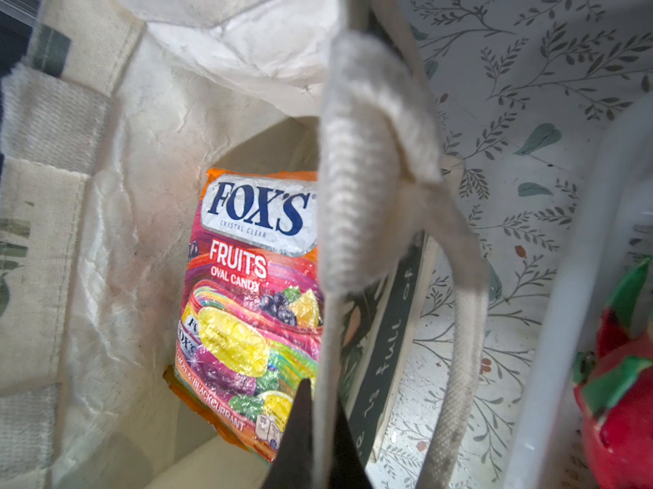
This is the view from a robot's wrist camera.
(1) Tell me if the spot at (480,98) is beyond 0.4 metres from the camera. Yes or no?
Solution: No.
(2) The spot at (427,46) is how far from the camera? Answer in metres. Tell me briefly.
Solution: 0.277 metres.
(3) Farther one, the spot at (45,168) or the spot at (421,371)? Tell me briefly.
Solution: The spot at (421,371) is more distant.
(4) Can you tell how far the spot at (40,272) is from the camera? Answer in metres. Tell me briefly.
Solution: I'd estimate 0.136 metres.
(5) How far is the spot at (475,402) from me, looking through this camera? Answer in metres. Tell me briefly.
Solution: Maybe 0.244 metres.
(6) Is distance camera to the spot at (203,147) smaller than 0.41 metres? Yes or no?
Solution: Yes.
